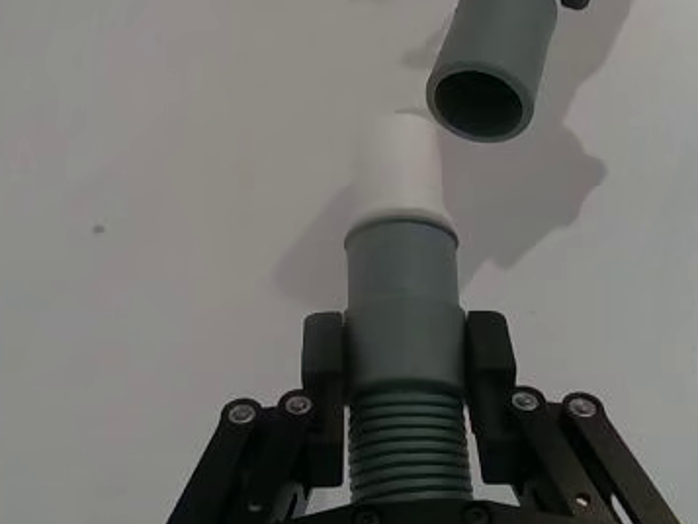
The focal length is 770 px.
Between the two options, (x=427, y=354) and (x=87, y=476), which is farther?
(x=87, y=476)

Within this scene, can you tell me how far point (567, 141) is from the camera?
285 mm

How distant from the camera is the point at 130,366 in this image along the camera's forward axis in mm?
250

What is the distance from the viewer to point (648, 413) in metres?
0.22

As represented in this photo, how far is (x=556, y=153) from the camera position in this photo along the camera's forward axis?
0.928 feet

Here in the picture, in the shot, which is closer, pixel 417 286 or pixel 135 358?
pixel 417 286

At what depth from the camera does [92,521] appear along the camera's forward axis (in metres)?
0.22

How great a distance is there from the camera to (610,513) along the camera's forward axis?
0.382 ft

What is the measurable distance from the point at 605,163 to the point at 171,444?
178mm

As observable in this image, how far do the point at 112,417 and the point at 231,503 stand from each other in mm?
130

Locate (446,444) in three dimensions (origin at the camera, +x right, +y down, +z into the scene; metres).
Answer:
(0.018, 0.033, 0.140)

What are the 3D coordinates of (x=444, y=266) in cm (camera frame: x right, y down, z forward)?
(1.9, 0.1, 15.4)

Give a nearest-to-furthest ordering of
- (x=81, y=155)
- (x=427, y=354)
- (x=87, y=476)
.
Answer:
(x=427, y=354) → (x=87, y=476) → (x=81, y=155)

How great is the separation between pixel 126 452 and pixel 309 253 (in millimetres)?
90

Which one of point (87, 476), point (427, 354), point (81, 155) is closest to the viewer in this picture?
point (427, 354)

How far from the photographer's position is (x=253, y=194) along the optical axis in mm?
292

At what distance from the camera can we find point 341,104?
315 mm

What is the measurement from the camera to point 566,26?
320 millimetres

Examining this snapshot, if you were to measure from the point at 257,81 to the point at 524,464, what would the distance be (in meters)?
0.24

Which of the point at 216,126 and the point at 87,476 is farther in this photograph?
the point at 216,126

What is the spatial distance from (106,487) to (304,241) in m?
0.10

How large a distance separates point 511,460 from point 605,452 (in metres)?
0.02

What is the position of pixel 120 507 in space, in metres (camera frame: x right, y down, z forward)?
(-0.065, 0.070, 0.221)
